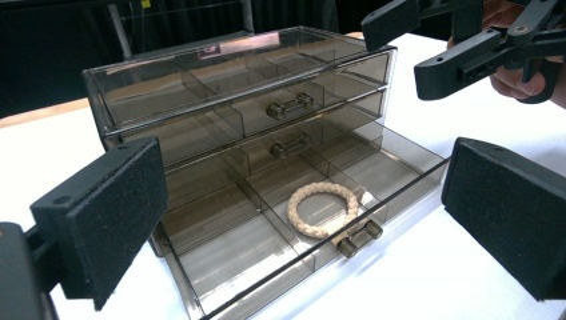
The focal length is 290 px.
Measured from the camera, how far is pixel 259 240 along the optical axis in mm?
218

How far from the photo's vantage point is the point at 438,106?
387 mm

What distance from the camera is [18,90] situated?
59.33 inches

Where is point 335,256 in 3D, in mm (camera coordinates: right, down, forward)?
(37, 68, 204)

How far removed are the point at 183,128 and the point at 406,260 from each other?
174mm

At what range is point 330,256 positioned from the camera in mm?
199

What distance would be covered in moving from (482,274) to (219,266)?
0.583 feet

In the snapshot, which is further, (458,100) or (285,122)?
(458,100)

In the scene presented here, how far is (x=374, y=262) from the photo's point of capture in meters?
0.203

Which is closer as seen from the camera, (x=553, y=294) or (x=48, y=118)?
(x=553, y=294)

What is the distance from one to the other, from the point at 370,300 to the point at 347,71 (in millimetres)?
167

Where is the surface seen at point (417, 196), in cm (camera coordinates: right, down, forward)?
(11.2, 3.1, 24.3)

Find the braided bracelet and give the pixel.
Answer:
(323, 208)

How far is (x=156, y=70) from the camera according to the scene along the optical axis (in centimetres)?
26.6

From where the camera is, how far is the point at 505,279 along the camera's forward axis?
18.8cm

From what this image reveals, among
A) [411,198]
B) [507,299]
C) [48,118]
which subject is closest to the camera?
[507,299]

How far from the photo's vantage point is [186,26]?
1669mm
